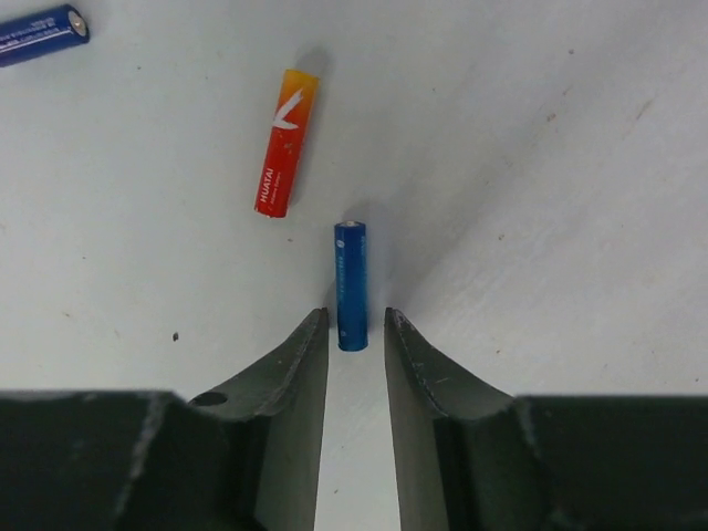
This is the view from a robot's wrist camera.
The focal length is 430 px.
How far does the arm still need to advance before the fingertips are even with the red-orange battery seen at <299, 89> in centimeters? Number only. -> 3.6
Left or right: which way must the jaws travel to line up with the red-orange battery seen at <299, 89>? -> left
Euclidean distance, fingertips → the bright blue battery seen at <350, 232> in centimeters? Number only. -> 3.1
